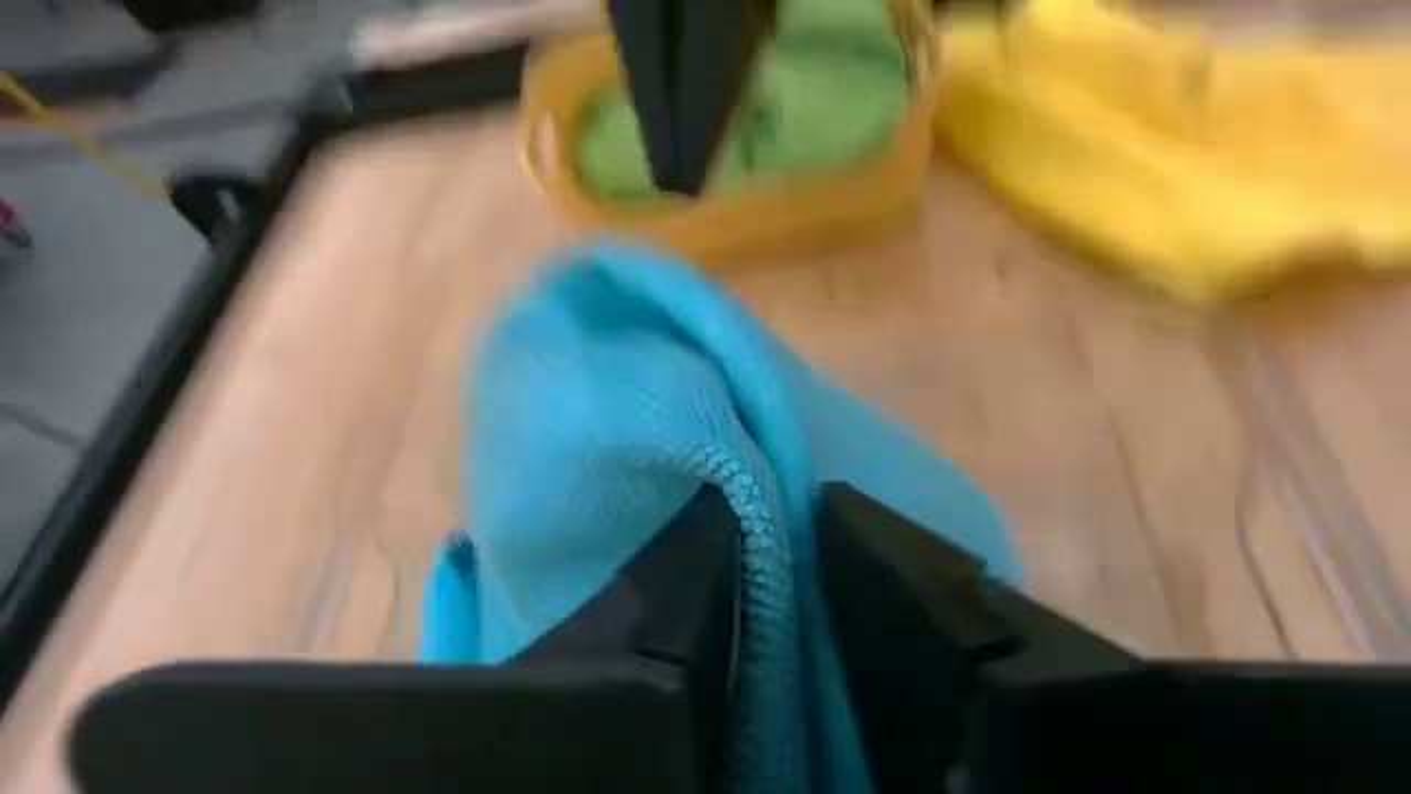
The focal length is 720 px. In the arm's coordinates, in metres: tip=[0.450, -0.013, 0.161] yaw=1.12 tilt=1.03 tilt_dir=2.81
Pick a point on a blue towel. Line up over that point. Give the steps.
Blue towel: at (757, 519)
Where the gripper would land: (777, 528)
Offset right in the image: about -0.001 m
Offset up in the image: about -0.007 m
Image right, in the arm's axes = (cos(yaw), sin(yaw)) = (cos(1.12), sin(1.12)) = (0.436, 0.900)
Image up, in the arm's axes = (-sin(yaw), cos(yaw)) = (-0.900, 0.436)
Move = offset right * image right + offset up * image up = -0.001 * (0.436, 0.900) + (-0.007) * (-0.900, 0.436) = (0.006, -0.004) m
New position = tip + move = (0.450, -0.013) + (0.006, -0.004) = (0.456, -0.017) m
Distance to move = sqrt(0.006^2 + (-0.004)^2) = 0.007 m
Lined up before moving (within 0.02 m)? 0.007 < 0.02, so yes
